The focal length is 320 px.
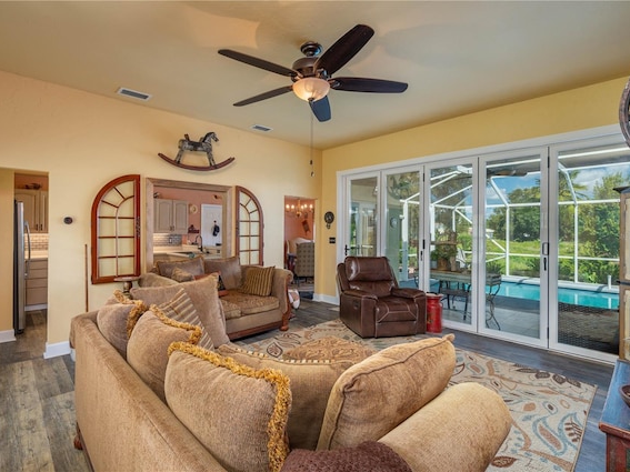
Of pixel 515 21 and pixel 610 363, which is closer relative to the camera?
pixel 515 21

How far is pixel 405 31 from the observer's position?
2.55m

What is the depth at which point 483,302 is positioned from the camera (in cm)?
433

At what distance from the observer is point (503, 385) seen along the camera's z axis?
2858 mm

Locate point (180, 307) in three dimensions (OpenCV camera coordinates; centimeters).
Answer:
(-86, 45, 198)

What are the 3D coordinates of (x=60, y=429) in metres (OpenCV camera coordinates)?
(-1.76, 1.34, 2.11)

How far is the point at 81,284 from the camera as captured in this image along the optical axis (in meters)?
3.60

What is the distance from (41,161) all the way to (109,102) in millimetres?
1040

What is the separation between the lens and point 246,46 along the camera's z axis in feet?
8.85

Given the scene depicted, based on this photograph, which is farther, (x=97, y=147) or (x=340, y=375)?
(x=97, y=147)

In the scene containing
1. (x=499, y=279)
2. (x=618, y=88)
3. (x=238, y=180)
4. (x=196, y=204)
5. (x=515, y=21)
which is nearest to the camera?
(x=515, y=21)

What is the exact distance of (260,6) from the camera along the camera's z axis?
2214 mm

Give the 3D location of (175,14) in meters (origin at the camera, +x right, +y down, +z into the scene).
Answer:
(-1.04, -1.64, 2.30)

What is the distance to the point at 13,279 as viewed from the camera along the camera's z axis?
12.5ft

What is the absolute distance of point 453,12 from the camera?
7.69 ft

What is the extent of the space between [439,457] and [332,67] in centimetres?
238

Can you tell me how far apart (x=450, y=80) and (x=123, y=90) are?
3618 mm

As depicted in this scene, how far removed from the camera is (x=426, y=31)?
8.39 ft

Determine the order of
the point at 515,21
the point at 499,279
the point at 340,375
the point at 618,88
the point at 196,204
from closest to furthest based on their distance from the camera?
the point at 340,375
the point at 515,21
the point at 618,88
the point at 499,279
the point at 196,204

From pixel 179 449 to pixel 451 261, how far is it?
14.8 feet

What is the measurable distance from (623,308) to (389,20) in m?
3.12

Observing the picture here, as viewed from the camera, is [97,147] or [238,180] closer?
[97,147]

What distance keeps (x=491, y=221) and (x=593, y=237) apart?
101 centimetres
